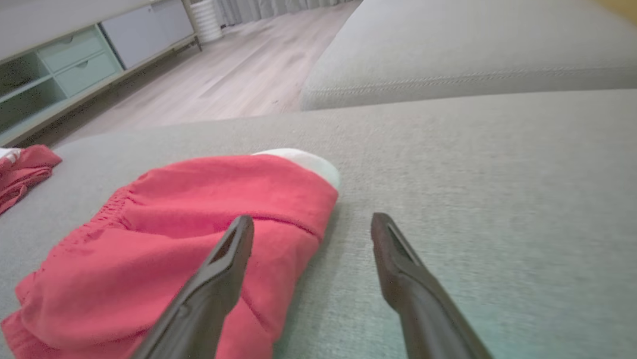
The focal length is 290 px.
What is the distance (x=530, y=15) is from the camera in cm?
50.3

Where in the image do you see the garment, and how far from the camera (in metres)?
(182, 242), 0.125 metres

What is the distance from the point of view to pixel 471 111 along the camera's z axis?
0.888 feet

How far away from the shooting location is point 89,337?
0.359ft

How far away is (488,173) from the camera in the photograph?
19.1 cm

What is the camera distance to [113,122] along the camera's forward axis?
1717 millimetres

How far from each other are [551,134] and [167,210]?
262 millimetres

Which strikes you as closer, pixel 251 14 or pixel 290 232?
pixel 290 232

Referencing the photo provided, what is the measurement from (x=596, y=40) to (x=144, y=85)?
8.492 feet

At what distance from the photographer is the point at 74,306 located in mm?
115

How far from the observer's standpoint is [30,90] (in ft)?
5.544

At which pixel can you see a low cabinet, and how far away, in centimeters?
(46, 74), 162.4 centimeters

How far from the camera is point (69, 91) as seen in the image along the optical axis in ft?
5.648

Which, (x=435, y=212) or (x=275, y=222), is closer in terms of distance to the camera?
(x=275, y=222)

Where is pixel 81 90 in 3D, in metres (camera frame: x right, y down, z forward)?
(-1.485, -0.557, 1.785)

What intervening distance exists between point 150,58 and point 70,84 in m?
0.662

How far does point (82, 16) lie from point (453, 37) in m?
2.691

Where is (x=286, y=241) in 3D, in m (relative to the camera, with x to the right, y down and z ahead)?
(-0.015, 0.030, 0.138)

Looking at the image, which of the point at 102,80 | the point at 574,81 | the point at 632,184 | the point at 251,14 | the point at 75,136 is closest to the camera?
the point at 632,184
